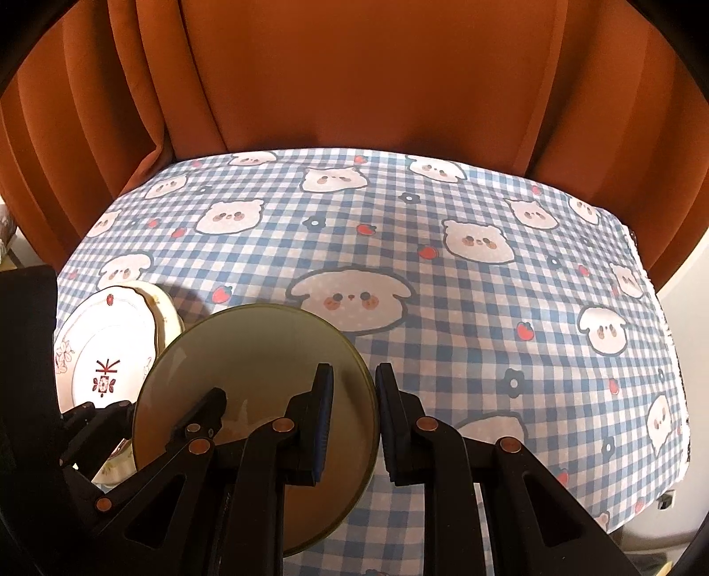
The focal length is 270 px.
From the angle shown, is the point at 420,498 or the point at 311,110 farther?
the point at 311,110

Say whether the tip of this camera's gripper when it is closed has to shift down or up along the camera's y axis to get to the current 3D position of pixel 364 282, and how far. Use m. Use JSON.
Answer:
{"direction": "up", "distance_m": 0.058}

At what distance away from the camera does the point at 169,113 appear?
341 millimetres

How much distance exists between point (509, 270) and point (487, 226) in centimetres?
8.3

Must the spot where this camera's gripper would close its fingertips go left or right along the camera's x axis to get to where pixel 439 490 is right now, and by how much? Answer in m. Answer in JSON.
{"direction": "right", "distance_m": 0.019}

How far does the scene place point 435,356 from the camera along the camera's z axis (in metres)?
0.23

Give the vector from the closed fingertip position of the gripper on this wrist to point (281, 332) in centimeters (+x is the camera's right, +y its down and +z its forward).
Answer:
(-3.6, -2.2, 0.1)

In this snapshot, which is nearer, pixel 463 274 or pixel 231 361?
pixel 231 361

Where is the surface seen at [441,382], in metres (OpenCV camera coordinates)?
(0.076, 0.067, 0.218)

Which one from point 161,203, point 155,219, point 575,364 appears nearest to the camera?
point 575,364

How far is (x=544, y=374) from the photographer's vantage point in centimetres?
21.8

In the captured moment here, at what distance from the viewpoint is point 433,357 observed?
231mm

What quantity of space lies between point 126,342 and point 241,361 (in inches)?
6.84

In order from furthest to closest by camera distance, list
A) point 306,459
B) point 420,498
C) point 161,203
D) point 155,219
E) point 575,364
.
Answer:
point 161,203 → point 155,219 → point 575,364 → point 420,498 → point 306,459

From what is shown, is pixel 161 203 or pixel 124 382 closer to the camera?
pixel 124 382

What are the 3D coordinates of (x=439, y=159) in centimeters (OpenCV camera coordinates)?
(16.1, -26.7, 43.7)

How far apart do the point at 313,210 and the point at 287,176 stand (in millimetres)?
112

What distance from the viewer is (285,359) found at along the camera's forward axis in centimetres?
13.2

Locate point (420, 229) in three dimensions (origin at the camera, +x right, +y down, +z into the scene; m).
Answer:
(0.085, -0.093, 0.327)

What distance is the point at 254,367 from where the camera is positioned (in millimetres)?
135

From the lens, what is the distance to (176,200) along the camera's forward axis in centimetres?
37.3

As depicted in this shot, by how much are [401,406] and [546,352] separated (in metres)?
0.24

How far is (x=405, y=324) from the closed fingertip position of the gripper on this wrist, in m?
0.13

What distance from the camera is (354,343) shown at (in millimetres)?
239

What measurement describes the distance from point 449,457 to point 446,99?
48.3 cm

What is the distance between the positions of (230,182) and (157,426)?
0.41 metres

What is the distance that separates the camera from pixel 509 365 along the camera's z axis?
0.739 ft
